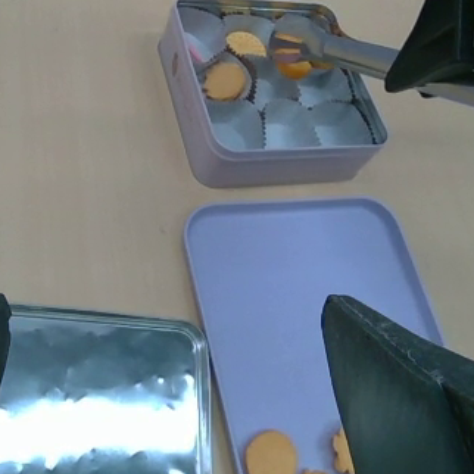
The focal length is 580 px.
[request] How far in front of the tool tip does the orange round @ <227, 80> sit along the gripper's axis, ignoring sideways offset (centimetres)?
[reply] 38.0 centimetres.
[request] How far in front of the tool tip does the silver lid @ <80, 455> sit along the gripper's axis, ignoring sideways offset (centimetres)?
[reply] 5.1 centimetres.
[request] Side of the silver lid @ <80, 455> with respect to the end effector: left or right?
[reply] Left.
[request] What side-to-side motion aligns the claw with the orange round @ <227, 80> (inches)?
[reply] Right 1.8 inches.
